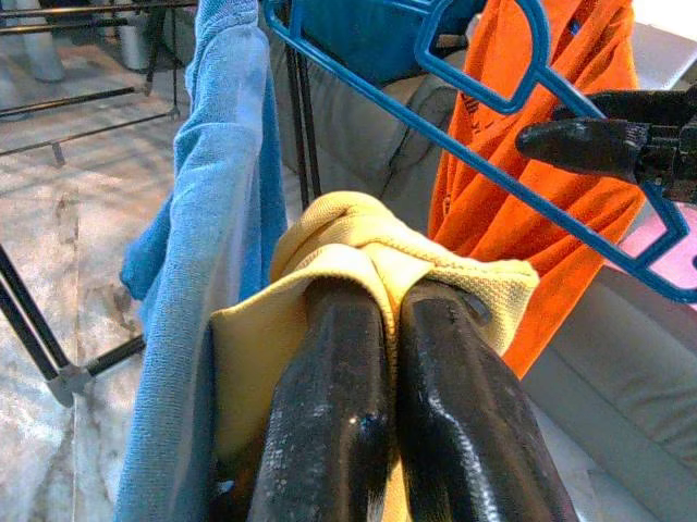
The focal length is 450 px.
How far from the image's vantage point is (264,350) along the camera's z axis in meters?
0.095

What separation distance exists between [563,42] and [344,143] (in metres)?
0.522

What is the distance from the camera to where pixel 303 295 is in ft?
0.285

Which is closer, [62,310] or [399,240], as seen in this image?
[399,240]

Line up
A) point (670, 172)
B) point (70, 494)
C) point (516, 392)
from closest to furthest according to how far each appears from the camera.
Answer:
point (516, 392) → point (670, 172) → point (70, 494)

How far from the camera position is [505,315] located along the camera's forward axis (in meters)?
0.087

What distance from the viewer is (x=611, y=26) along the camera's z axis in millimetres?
396

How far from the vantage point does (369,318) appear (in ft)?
0.229

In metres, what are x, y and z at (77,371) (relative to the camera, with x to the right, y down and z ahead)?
(-0.453, 0.183, 0.727)

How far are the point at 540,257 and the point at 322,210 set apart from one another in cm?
39.3

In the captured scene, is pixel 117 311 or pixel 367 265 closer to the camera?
pixel 367 265

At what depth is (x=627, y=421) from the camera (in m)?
0.746

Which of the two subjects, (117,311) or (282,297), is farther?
(117,311)

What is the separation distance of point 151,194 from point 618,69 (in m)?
0.991

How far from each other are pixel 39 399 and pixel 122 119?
2.581ft

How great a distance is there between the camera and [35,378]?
2.477ft

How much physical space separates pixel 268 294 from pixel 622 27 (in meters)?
0.448

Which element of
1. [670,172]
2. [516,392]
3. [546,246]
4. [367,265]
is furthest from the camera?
[546,246]

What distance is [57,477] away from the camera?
2.210ft

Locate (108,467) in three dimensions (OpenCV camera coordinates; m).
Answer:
(-0.388, 0.330, 0.700)

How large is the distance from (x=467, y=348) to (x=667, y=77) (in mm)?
905

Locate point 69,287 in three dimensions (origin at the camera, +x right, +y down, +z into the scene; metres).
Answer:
(-0.561, 0.053, 0.871)

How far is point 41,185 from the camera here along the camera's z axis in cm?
100.4
